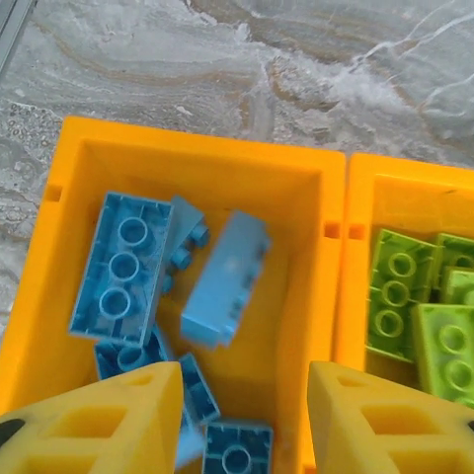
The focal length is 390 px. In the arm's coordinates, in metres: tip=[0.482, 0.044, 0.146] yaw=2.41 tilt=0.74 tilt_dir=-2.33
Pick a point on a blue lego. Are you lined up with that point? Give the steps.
Blue lego: at (221, 293)
Spot straight below the gripper: (239, 367)
Error right in the image ≈ -0.009 m
Error up in the image ≈ 0.034 m
Image right, in the arm's axes = (cos(yaw), sin(yaw)) = (cos(2.41), sin(2.41)) = (-0.744, 0.668)
Image up, in the arm's axes = (-sin(yaw), cos(yaw)) = (-0.668, -0.744)
Move = error right × image right + error up × image up = -0.009 × (-0.744, 0.668) + 0.034 × (-0.668, -0.744) = (-0.016, -0.031) m
New position = tip + move = (0.482, 0.044) + (-0.016, -0.031) = (0.466, 0.013) m
Length of the move = √((-0.016)² + (-0.031)²) = 0.035 m
Lined up (within 0.02 m)? 0.035 ≥ 0.02, so no
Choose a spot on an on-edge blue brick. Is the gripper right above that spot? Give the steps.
On-edge blue brick: at (201, 399)
Spot straight below the gripper: (239, 367)
Error right in the image ≈ -0.018 m
Error up in the image ≈ -0.014 m
Image right, in the arm's axes = (cos(yaw), sin(yaw)) = (cos(2.41), sin(2.41)) = (-0.744, 0.668)
Image up, in the arm's axes = (-sin(yaw), cos(yaw)) = (-0.668, -0.744)
Move = error right × image right + error up × image up = -0.018 × (-0.744, 0.668) + (-0.014) × (-0.668, -0.744) = (0.023, -0.002) m
New position = tip + move = (0.482, 0.044) + (0.023, -0.002) = (0.505, 0.042) m
Length of the move = √(0.023² + (-0.002)²) = 0.023 m
Lined up (within 0.02 m)? 0.023 ≥ 0.02, so no
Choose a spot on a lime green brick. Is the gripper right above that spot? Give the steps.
Lime green brick: at (456, 362)
Spot straight below the gripper: (239, 367)
Error right in the image ≈ 0.098 m
Error up in the image ≈ 0.003 m
Image right, in the arm's axes = (cos(yaw), sin(yaw)) = (cos(2.41), sin(2.41)) = (-0.744, 0.668)
Image up, in the arm's axes = (-sin(yaw), cos(yaw)) = (-0.668, -0.744)
Move = error right × image right + error up × image up = 0.098 × (-0.744, 0.668) + 0.003 × (-0.668, -0.744) = (-0.075, 0.063) m
New position = tip + move = (0.482, 0.044) + (-0.075, 0.063) = (0.407, 0.107) m
Length of the move = √((-0.075)² + 0.063²) = 0.098 m
Lined up (within 0.02 m)? 0.098 ≥ 0.02, so no
